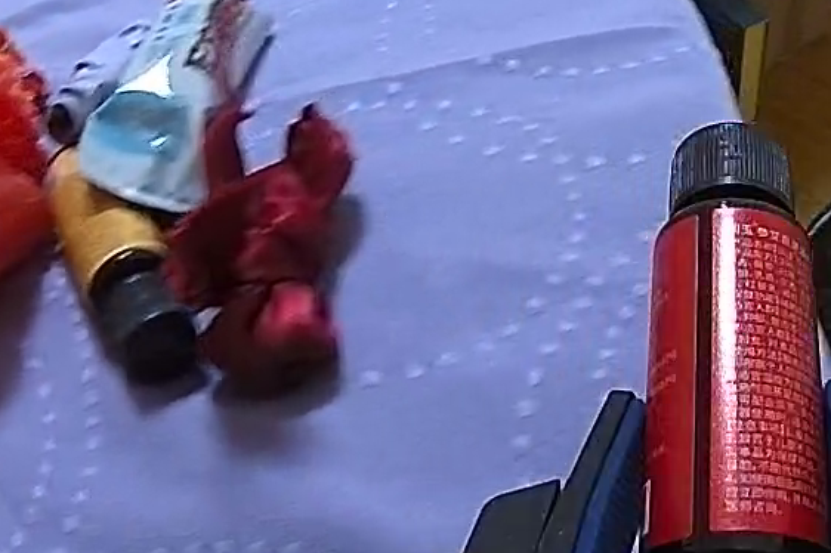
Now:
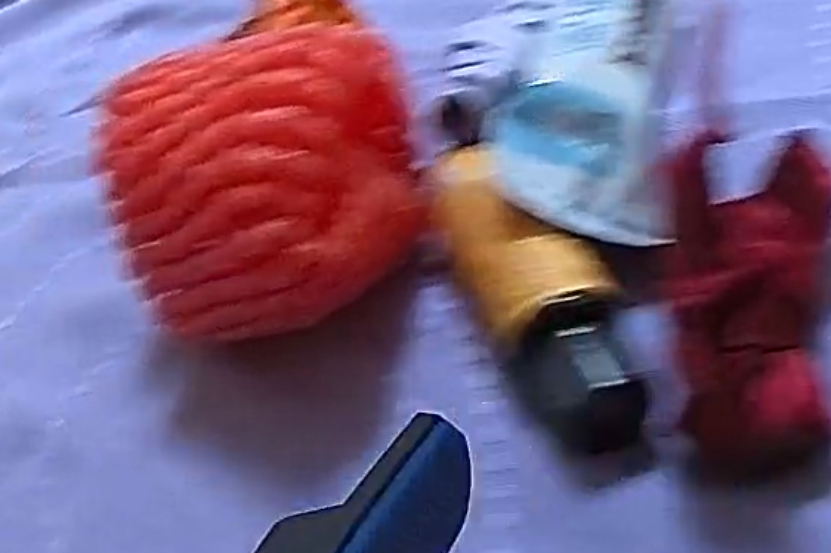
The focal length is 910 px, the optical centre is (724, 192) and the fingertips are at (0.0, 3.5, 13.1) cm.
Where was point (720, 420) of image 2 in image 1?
[231, 343]
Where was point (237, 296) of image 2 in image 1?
out of view
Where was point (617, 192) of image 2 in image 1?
[180, 173]
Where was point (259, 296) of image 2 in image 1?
out of view
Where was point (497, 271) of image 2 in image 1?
[83, 242]
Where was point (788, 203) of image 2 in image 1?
[298, 167]
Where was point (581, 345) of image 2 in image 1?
[135, 295]
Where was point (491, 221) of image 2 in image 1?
[82, 202]
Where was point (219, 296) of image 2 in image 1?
out of view
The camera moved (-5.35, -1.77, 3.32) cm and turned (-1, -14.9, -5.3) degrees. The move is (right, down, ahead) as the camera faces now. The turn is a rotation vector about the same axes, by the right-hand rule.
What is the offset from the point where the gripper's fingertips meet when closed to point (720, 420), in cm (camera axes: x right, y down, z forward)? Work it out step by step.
In image 1: (231, 343)
Lens distortion: too large to triangulate
Estimated depth ≈ 14.3 cm
Right of the camera = (x − centre x) × depth ÷ focal length = (720 − 724) × 14.3 ÷ 910 = -0.1 cm
Down from the camera = (y − centre y) × depth ÷ focal length = (420 − 192) × 14.3 ÷ 910 = 3.6 cm
From the fingertips = (right, down, depth) − fingertips = (-0.1, 3.6, 14.3) − (0.0, 3.5, 13.1) = (-0.1, 0.1, 1.2) cm
Between the fingers? maybe
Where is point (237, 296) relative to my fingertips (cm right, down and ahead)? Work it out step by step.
In image 1: out of view, so can't triangulate
Estimated depth ≈ 14.5 cm
Right of the camera ≈ -8.7 cm
Down from the camera ≈ 1.9 cm
From the fingertips = (right, down, depth) − fingertips = (-8.7, 1.9, 14.5) − (0.0, 3.5, 13.1) = (-8.7, -1.6, 1.4) cm
Between the fingers? no
